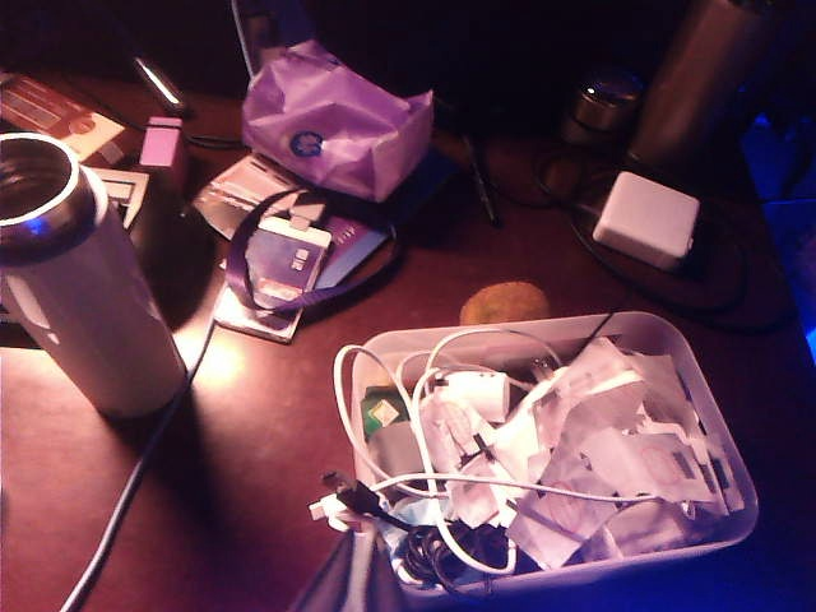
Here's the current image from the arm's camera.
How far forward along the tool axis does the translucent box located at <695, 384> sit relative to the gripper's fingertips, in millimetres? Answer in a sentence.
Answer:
The forward offset of the translucent box located at <695, 384> from the gripper's fingertips along the approach axis is 241 millimetres.
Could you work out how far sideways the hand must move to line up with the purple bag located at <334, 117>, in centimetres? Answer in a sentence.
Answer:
The left/right gap between the gripper fingers and the purple bag located at <334, 117> measures 6.2 centimetres left.
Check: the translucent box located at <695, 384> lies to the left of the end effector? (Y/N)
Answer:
N
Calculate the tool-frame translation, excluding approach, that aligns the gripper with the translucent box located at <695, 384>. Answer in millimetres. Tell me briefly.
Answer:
It's 185 millimetres right and 146 millimetres down.
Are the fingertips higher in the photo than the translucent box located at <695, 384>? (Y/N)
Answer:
N.
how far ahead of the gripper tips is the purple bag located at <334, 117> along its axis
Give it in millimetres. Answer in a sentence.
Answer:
The along-axis distance from the fingertips to the purple bag located at <334, 117> works out to 412 millimetres.
